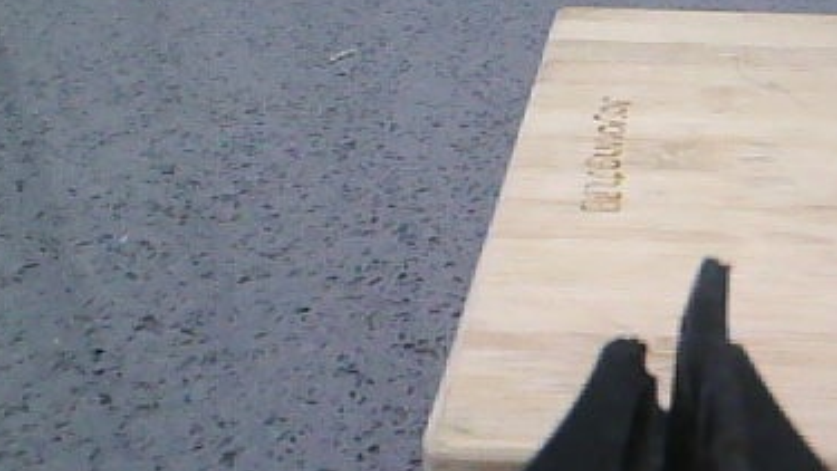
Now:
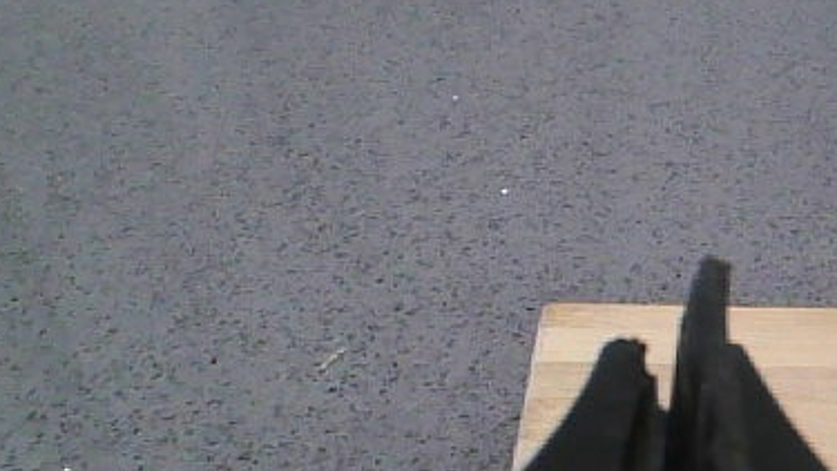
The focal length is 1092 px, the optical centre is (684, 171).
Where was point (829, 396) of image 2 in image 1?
out of view
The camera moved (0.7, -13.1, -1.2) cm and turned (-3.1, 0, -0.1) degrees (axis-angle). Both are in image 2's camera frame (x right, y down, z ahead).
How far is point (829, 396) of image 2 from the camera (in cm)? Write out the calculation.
Match in image 1: out of view, so can't triangulate
Depth by eye ≈ 37.4 cm
